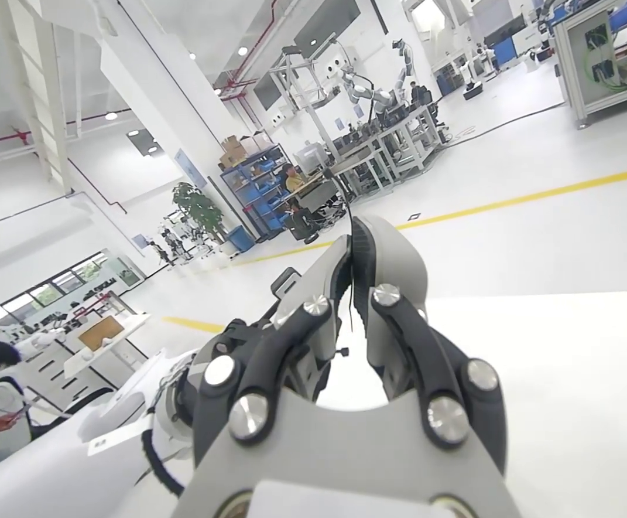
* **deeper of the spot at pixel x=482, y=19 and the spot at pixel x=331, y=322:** the spot at pixel x=482, y=19
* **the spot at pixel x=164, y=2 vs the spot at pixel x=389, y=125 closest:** the spot at pixel x=389, y=125
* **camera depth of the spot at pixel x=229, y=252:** 596 centimetres
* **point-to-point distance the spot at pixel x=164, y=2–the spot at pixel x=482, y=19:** 615 centimetres
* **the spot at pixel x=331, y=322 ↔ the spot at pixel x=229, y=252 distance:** 614 centimetres
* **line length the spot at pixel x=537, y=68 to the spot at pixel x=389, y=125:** 338 centimetres
